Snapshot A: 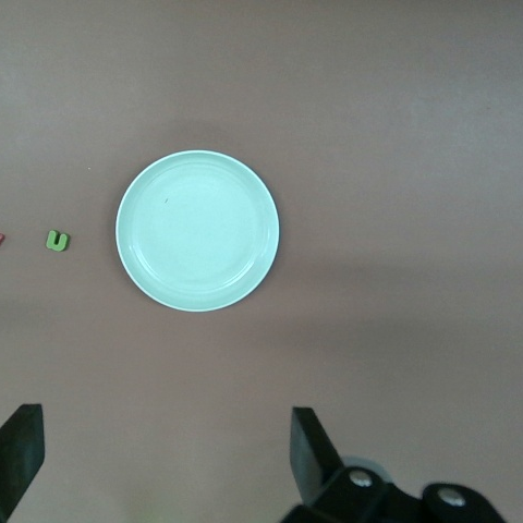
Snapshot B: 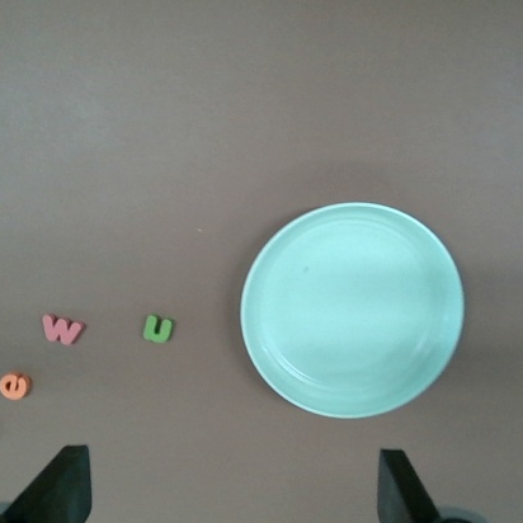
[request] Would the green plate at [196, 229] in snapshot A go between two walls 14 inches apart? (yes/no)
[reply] yes
